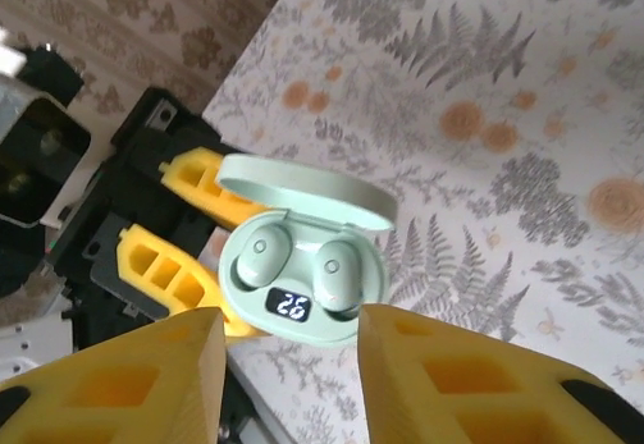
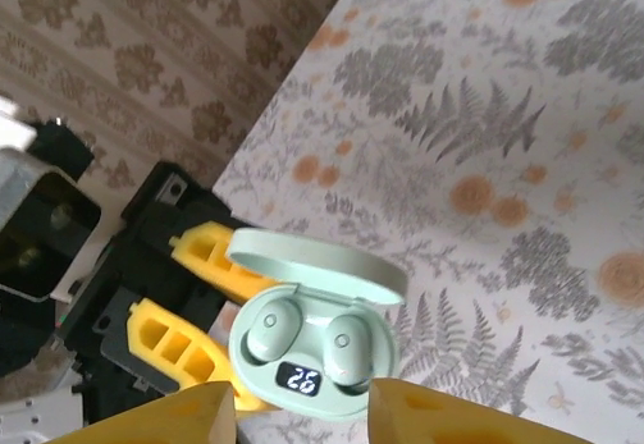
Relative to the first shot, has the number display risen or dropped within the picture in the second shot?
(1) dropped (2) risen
1
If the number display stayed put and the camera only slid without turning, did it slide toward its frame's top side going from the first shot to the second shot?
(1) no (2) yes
2
